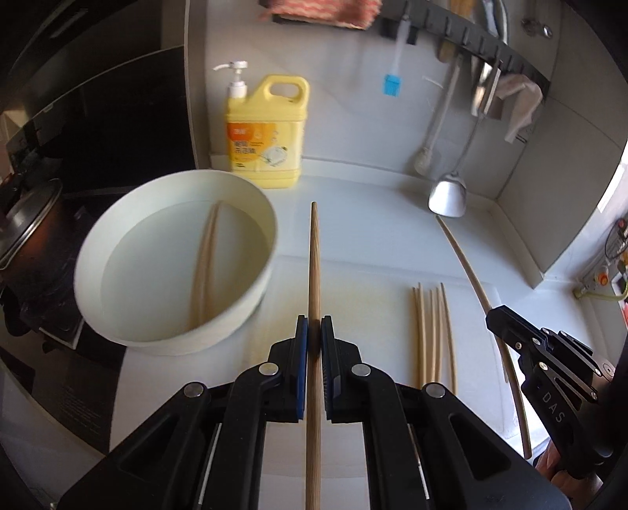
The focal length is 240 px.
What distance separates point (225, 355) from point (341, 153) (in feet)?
1.428

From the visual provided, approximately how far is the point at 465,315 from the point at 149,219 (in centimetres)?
52.4

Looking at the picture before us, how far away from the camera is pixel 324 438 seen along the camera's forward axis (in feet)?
0.631

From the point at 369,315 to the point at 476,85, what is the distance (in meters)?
0.482

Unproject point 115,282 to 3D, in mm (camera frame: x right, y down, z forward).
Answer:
(-279, 28, 251)

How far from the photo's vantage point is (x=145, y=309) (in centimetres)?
23.8

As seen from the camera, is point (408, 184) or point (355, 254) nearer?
point (355, 254)

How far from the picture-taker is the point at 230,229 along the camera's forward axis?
33.6 cm

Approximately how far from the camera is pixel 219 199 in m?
0.366

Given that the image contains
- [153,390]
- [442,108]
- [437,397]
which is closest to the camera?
[437,397]

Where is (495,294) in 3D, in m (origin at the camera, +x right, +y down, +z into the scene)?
(0.324, 0.058, 0.338)

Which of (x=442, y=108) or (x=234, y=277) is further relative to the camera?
(x=442, y=108)

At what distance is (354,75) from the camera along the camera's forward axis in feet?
1.112

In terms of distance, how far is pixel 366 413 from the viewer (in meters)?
0.064

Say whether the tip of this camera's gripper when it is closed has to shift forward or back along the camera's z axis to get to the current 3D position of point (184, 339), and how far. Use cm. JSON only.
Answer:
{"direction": "forward", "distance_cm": 4.7}

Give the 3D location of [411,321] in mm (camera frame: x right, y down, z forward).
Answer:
(126, 76, 289)

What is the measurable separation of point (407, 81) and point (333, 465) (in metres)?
0.590

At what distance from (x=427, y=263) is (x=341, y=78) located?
369 millimetres

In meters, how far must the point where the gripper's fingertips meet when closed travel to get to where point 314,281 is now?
0.029

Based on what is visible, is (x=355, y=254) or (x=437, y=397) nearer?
(x=437, y=397)

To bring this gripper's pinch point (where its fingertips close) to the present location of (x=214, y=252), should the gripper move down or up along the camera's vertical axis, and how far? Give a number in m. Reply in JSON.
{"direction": "up", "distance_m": 0.049}

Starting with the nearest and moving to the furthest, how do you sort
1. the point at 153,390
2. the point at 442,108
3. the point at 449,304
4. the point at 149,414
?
1. the point at 149,414
2. the point at 153,390
3. the point at 449,304
4. the point at 442,108

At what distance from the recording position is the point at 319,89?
365 millimetres

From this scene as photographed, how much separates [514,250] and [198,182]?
0.705 meters

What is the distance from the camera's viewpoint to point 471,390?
0.749 feet

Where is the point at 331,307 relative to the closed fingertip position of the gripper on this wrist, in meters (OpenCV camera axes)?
(0.021, 0.021, 0.160)

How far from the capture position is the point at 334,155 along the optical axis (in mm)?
475
